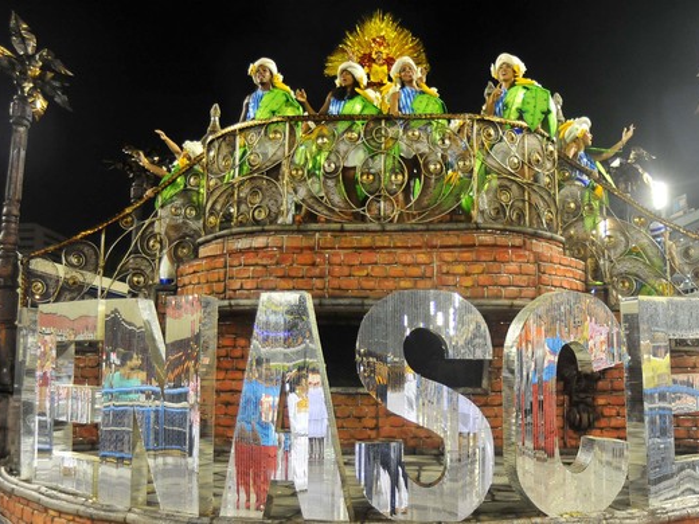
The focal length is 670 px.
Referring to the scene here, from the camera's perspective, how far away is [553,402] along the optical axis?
3.98m

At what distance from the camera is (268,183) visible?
602cm

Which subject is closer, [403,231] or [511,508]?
[511,508]

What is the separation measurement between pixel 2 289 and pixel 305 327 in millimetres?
5246

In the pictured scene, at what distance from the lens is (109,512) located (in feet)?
13.4

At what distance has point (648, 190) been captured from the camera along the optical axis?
11161 mm

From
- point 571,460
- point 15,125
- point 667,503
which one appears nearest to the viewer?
point 667,503

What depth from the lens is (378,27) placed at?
36.3 feet

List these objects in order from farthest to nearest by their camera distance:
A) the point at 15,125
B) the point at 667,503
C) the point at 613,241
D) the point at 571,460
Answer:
the point at 15,125, the point at 613,241, the point at 571,460, the point at 667,503

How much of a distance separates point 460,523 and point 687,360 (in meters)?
3.71

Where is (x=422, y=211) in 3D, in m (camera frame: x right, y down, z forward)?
(0.64, -0.44, 5.77)

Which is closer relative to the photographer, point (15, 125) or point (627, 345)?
point (627, 345)

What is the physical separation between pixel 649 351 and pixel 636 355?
0.10 meters

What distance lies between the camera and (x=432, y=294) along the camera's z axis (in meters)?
3.96

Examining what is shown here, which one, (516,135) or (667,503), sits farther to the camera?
(516,135)

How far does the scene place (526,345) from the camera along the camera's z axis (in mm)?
3894

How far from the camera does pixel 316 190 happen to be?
620 centimetres

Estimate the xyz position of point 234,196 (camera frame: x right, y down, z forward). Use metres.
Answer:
(-1.06, -0.60, 6.15)

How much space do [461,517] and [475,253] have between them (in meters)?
2.45

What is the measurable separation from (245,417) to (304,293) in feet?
2.61

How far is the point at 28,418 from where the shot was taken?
4965 mm

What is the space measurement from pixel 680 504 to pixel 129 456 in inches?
136

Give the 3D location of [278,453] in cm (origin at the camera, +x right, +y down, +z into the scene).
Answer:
(-40, 109, 380)
